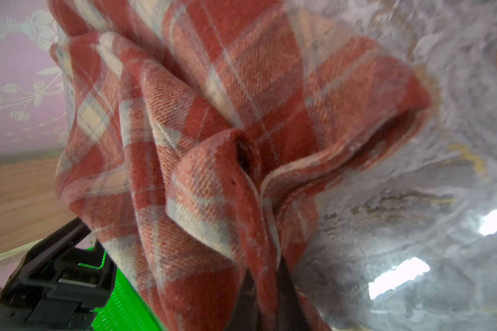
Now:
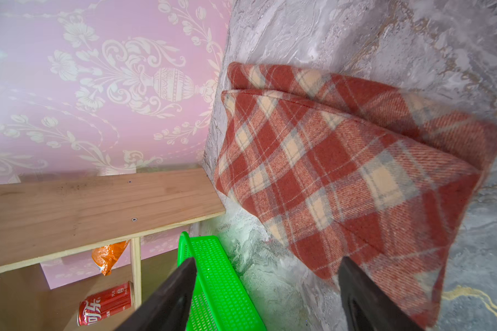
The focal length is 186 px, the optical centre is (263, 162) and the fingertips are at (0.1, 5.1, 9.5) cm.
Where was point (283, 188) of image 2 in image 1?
[143, 194]
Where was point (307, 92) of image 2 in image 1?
[152, 29]
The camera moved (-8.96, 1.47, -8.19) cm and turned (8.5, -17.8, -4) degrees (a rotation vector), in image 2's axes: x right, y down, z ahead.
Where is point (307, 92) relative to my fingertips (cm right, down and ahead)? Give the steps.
Same point in image 1: (152, 29)
Lens distortion: small
With the camera's turn undone = (152, 29) rotated by (-8.5, 17.8, 4) degrees = (232, 74)
Disparity in x = 232 - 307 = -75 px
Pixels from centre = 232 - 263 = -31 px
Depth = (focal length × move right - pixels from centre × move ahead) / disparity = (186 × (-8.96) - (-31) × (-8.19)) / (-75) = (-1666.56 - 253.89) / (-75) = -1920.45 / (-75) = 25.6 cm
Right of the camera ≈ 6.0 cm
Down from the camera ≈ -9.0 cm
From the fingertips = (right, down, depth) - fingertips = (6.0, -9.0, 25.6) - (0.1, 5.1, 9.5) = (5.9, -14.1, 16.1) cm
Is that point where the fingertips would close? no
